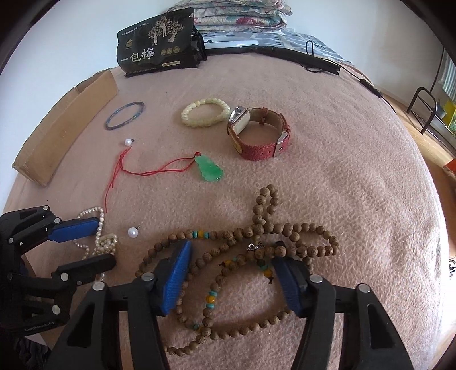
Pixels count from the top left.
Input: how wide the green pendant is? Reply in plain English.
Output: Approximately 16 millimetres.
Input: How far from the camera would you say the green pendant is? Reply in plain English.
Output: The camera is 145 millimetres from the green pendant.
